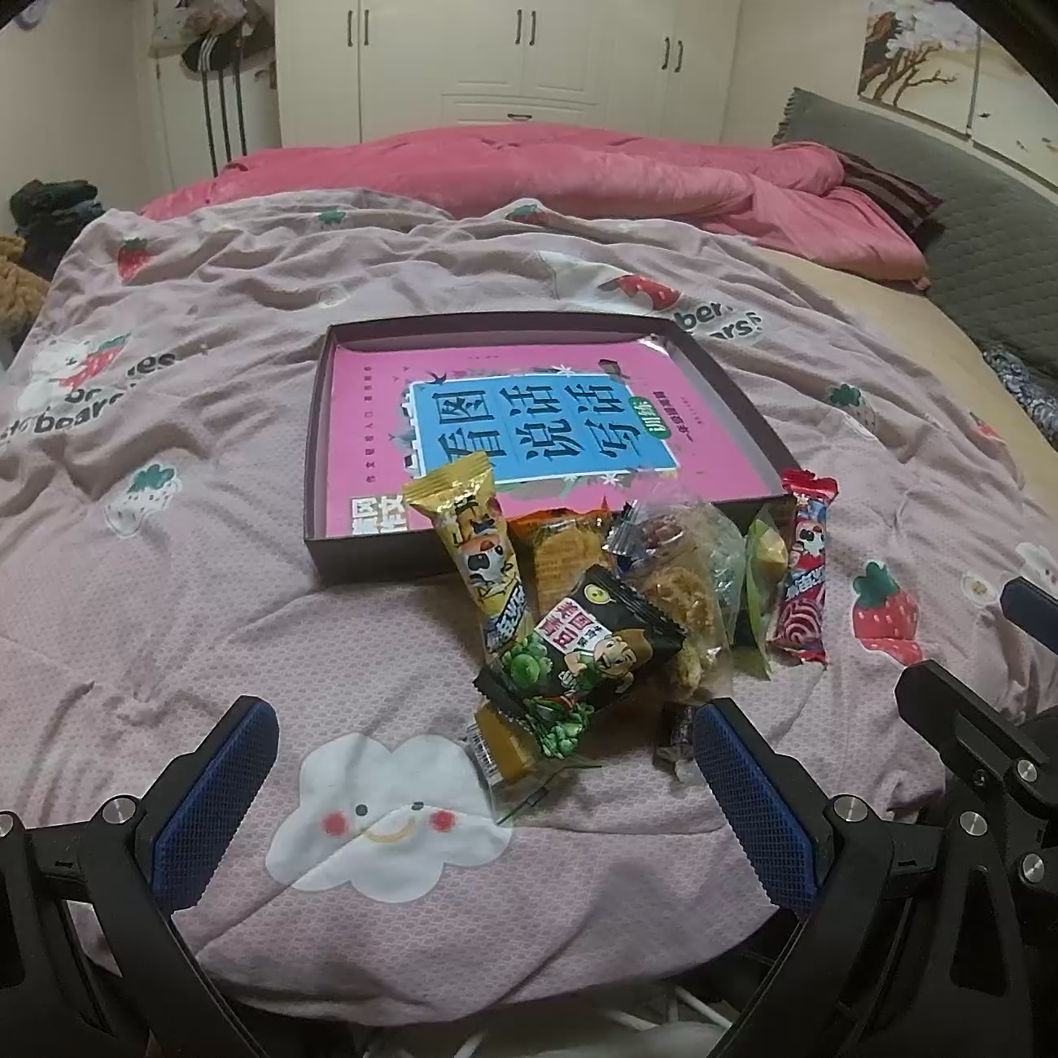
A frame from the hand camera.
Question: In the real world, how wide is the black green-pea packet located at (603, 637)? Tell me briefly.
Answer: Something like 4.1 cm.

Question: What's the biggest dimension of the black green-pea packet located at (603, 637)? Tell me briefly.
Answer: Around 6.9 cm, longest side.

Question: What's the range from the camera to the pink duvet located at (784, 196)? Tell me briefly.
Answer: Roughly 82.1 cm from the viewpoint.

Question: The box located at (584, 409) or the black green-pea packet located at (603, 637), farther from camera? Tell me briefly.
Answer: the box

